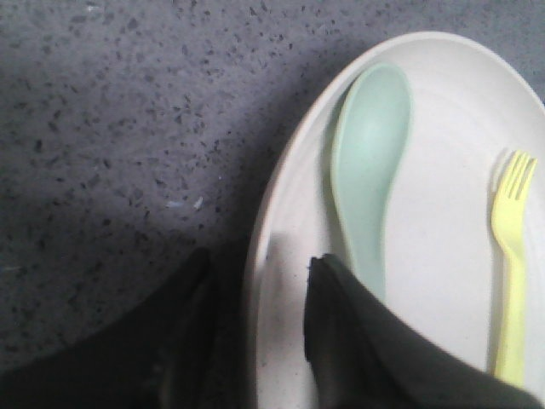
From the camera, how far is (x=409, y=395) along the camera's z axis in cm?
6.1

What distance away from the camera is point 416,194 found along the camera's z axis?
0.631ft

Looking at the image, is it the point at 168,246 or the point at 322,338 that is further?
the point at 168,246

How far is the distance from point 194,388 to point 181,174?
64 millimetres

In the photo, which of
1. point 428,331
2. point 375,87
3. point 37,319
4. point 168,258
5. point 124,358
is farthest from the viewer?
point 428,331

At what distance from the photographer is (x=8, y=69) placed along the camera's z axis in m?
0.110

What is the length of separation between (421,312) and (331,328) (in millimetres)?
103

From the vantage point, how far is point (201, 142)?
13.9cm

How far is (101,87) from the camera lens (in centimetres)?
12.3

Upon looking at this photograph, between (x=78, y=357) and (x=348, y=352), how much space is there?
51 millimetres

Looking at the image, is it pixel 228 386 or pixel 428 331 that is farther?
pixel 428 331

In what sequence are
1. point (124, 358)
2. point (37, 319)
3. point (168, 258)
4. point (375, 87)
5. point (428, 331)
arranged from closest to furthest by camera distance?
point (124, 358) < point (37, 319) < point (168, 258) < point (375, 87) < point (428, 331)

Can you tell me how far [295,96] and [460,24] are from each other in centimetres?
13.8

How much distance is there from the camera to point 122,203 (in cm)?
12.2

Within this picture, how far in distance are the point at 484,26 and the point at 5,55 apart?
25.6 centimetres

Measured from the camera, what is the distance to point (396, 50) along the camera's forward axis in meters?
0.164

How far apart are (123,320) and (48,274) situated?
0.136ft

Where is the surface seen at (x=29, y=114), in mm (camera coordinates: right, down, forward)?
(-64, -19, 111)

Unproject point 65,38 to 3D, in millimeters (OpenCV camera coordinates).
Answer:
(-59, -41, 119)

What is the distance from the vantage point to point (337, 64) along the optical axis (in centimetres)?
18.0

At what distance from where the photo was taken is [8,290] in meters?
0.104

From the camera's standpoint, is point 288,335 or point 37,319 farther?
point 288,335

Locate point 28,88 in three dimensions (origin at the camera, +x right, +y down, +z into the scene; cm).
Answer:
(-6.5, -2.6, 11.2)
